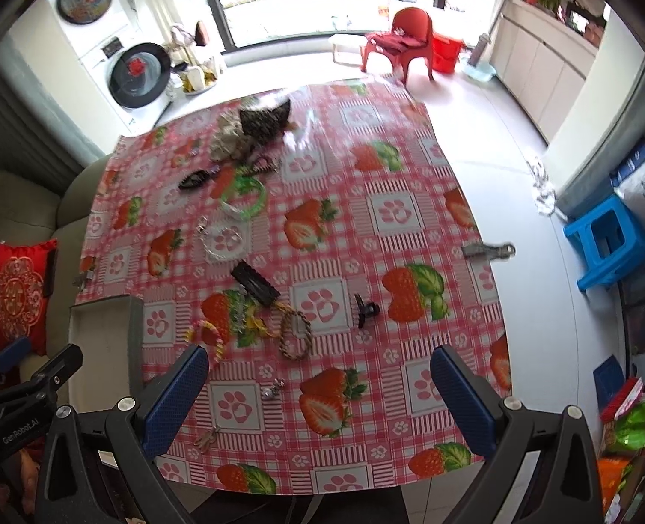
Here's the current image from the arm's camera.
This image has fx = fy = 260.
Query: Camera distance of point (289, 299)? In centimeters, please. Round it. Say it as you would aloud.
Result: Thirty-four centimetres.
Query: How far off is point (364, 177) from point (348, 306)? In centimeters, please. Round it. Say it as you would aloud.
Result: Twenty-four centimetres.
Query: 34 centimetres — is point (364, 177) closer than that to the camera? Answer yes or no.
Result: No.
Query: What's the depth to point (276, 214)? In centimeters, please. Round it. Say it as you would aloud.
Result: Forty centimetres.
Query: What is the depth value of point (246, 52)? In centimeters, please. Round it. Say it as you would aloud.
Result: One hundred eighty-one centimetres.
Query: distance camera point (303, 375)
In centimeters, please. Round it. Say it as you would aloud.
Result: Thirty centimetres.
Query: Which is closer: point (348, 306), point (490, 192)?
Result: Point (348, 306).
